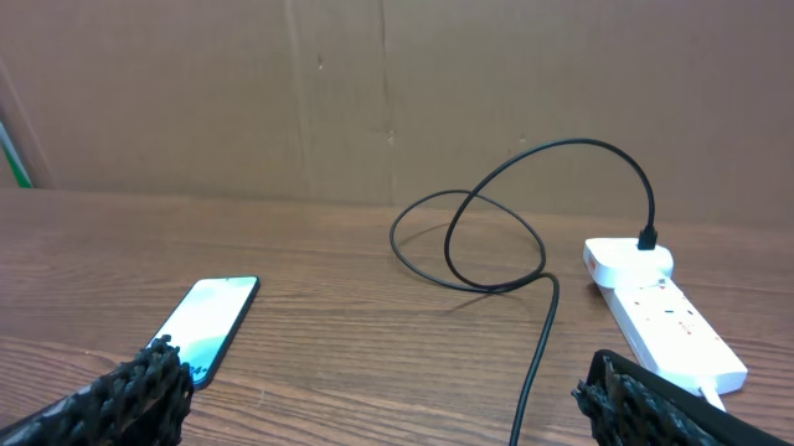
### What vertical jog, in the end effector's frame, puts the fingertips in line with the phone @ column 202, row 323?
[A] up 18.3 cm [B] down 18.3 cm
B

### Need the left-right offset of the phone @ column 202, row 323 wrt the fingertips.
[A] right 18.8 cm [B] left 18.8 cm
B

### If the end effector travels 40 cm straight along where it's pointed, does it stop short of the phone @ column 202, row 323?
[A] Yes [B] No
B

